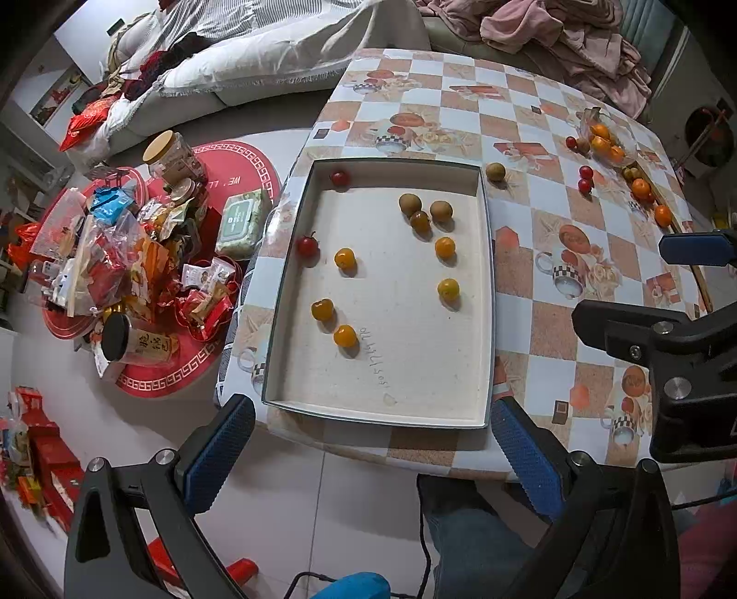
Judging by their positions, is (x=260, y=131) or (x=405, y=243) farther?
(x=260, y=131)

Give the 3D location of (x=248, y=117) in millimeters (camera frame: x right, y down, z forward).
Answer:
(-684, -1095, 1188)

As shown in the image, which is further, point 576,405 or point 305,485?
point 305,485

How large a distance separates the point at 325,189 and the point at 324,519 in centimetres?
90.5

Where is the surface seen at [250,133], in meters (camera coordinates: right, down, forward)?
(-0.622, -0.932, 1.149)

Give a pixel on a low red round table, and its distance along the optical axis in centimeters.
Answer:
(217, 161), 65.9 centimeters

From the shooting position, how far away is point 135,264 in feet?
1.51

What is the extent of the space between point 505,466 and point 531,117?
53.5 centimetres

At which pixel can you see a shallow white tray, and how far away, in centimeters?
(486, 286), 27.2 centimeters

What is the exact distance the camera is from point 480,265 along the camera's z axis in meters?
0.29

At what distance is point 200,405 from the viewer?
869mm

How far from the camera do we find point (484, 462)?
0.796 feet

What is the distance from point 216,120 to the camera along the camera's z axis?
4.029 feet

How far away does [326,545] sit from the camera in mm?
701

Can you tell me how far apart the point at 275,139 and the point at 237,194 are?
73.6 centimetres

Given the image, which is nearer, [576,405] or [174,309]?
[576,405]

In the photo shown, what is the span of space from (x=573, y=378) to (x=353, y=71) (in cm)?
64.9

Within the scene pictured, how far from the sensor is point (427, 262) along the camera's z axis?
0.985 ft

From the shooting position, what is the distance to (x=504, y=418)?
0.327 feet
